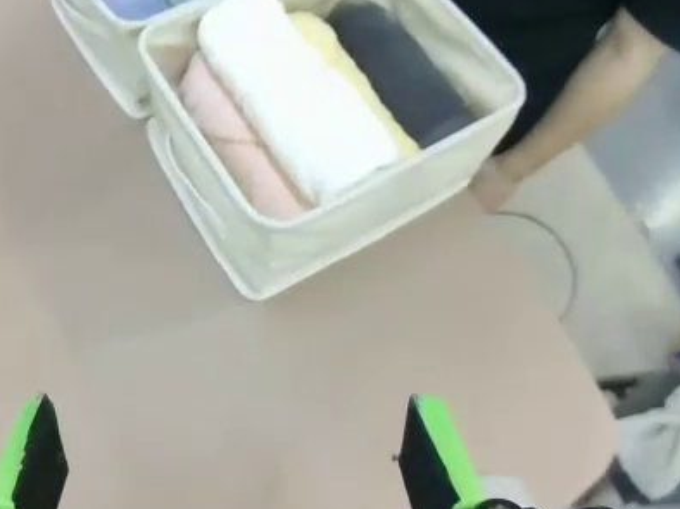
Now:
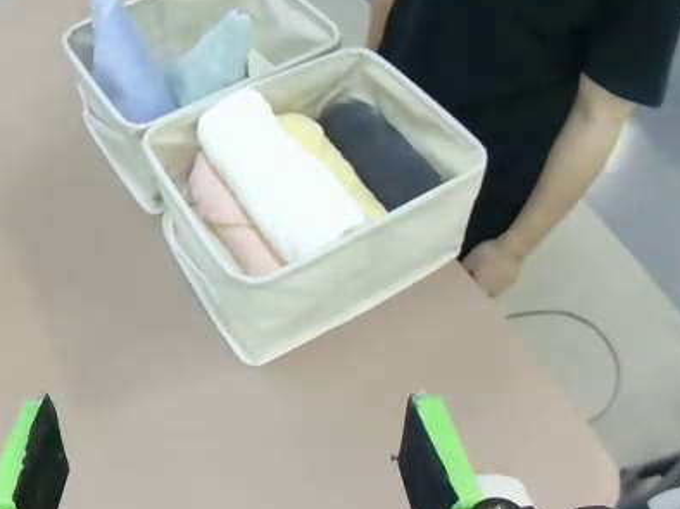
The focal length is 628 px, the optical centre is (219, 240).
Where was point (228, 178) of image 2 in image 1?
[236, 90]
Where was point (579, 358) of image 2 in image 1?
[536, 263]
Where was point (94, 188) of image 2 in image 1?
[65, 86]
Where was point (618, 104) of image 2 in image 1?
[658, 47]
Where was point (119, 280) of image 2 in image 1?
[99, 196]
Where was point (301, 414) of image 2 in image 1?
[306, 356]
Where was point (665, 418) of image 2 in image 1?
[617, 332]
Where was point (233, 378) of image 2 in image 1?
[232, 314]
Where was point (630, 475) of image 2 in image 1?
hidden
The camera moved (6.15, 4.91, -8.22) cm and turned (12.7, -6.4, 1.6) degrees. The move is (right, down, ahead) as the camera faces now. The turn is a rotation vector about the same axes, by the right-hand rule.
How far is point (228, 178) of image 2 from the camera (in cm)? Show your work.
In image 1: (236, 90)
Lens distortion: small
Without the rotation = (236, 90) rotated by (-12.7, 6.4, -1.6) degrees = (303, 230)
Parallax in x = 303 - 228 = 75 px
Pixels from centre = 303 - 219 = 84 px
Depth = (focal length · move right - pixels from centre · move ahead) / parallax = (628 · 6.15 - 84 · (-8.22)) / 75 = (3862.2 - (-690.48)) / 75 = 4552.68 / 75 = 60.7 cm
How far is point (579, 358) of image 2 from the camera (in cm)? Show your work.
In image 1: (536, 263)
Lens distortion: too large to triangulate
Estimated depth ≈ 148.6 cm
